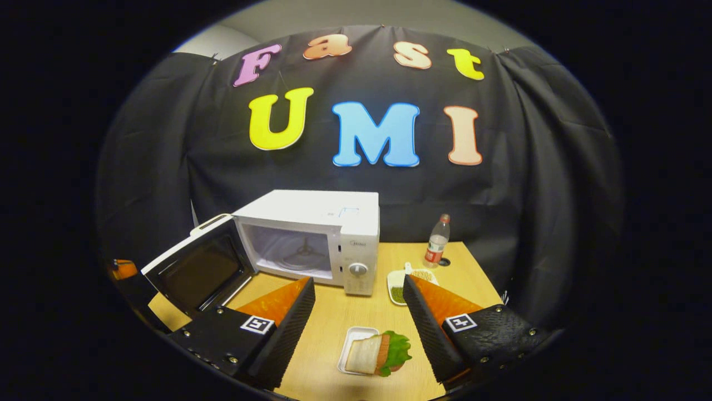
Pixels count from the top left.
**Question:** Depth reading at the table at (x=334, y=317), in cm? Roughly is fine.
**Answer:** 36 cm.

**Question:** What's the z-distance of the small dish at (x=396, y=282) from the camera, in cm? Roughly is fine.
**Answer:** 47 cm.

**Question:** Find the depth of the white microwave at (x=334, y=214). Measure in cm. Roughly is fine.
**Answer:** 45 cm.

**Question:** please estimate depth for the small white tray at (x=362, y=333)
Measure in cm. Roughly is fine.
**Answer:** 31 cm.

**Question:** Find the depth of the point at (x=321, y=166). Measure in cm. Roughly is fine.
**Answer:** 67 cm.

